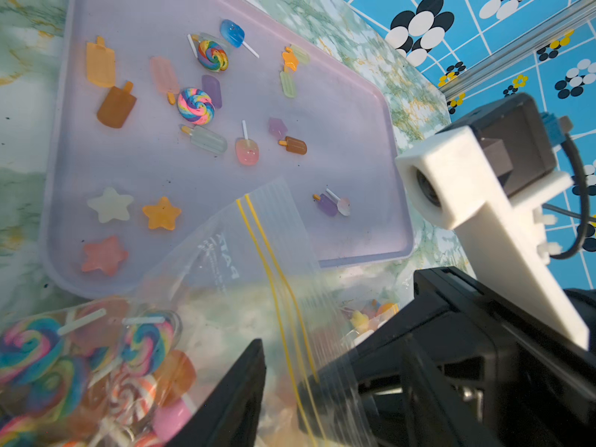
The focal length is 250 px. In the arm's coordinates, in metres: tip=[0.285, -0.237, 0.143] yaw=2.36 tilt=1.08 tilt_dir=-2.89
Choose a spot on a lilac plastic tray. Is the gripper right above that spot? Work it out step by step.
Lilac plastic tray: pixel (143, 159)
Where the gripper would land: (206, 337)
Gap right in the image ≈ -0.064 m
Gap up in the image ≈ 0.111 m
Image right, in the arm's axes = (cos(yaw), sin(yaw)) = (cos(2.36), sin(2.36)) = (-0.710, 0.704)
Image up, in the arm's axes = (-sin(yaw), cos(yaw)) = (-0.704, -0.710)
Move = gap right × image right + gap up × image up = -0.064 × (-0.710, 0.704) + 0.111 × (-0.704, -0.710) = (-0.033, -0.124) m
Goal = tip + move = (0.285, -0.237) + (-0.033, -0.124) = (0.252, -0.361) m
Distance to move = √((-0.033)² + (-0.124)²) = 0.128 m
Lined up (within 0.02 m)? 0.128 ≥ 0.02, so no
